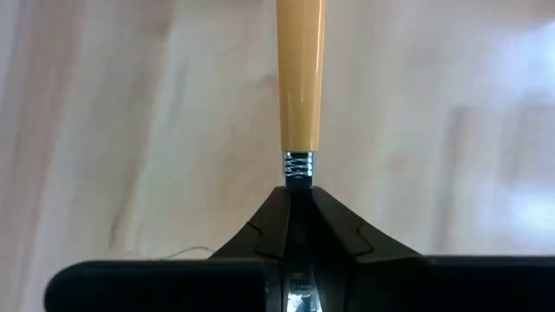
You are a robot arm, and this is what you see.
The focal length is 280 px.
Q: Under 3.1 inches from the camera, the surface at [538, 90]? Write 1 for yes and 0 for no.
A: 0
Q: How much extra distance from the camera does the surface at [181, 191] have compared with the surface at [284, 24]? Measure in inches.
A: The gap is 2.3 inches.
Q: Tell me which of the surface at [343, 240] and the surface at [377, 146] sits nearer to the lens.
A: The surface at [343, 240], by the look of it.
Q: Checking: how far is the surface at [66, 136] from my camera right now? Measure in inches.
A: The surface at [66, 136] sits about 5.7 inches away.
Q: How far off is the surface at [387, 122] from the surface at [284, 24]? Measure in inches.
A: Straight line: 4.0 inches.
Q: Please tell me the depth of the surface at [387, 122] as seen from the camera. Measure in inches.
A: I'd say 6.6 inches.
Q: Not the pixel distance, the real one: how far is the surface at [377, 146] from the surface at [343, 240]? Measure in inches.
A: They're about 4.4 inches apart.
